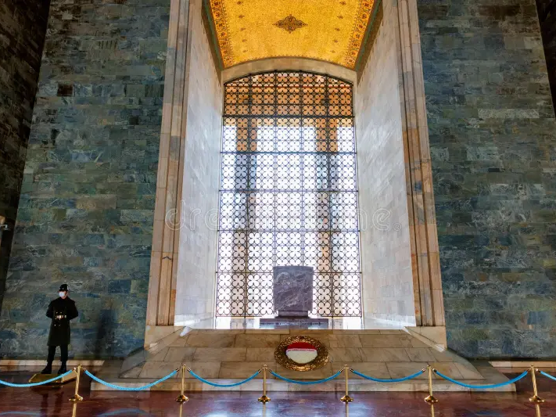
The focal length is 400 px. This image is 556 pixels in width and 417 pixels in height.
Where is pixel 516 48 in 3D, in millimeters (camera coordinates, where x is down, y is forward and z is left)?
(-3241, 8056, -4824)

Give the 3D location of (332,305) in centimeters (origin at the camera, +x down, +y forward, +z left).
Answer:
(274, 1134, -155)

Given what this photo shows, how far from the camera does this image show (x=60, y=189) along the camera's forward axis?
7.42 metres

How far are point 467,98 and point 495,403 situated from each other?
5.54 m

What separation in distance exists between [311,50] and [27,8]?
7.63m

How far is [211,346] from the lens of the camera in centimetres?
639

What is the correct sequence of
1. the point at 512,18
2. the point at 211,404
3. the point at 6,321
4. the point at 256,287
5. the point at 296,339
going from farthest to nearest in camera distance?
the point at 256,287 → the point at 512,18 → the point at 6,321 → the point at 296,339 → the point at 211,404

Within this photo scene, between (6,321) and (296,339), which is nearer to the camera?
(296,339)

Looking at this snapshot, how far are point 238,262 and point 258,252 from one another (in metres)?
0.66

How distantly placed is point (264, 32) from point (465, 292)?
8.84 meters

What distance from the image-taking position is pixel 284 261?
11.5 m

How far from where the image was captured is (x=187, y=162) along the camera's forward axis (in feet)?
26.4

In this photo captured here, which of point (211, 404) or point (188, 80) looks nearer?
point (211, 404)

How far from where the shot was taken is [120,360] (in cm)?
656

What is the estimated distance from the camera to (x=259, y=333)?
6645 mm

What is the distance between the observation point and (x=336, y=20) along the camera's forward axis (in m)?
11.1

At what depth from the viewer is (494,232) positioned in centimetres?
720

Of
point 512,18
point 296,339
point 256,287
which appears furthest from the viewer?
point 256,287

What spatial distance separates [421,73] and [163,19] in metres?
5.31

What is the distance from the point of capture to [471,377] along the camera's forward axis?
5676mm

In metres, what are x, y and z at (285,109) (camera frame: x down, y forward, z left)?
(-3.17, 12.81, -0.25)

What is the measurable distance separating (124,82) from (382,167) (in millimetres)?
5807
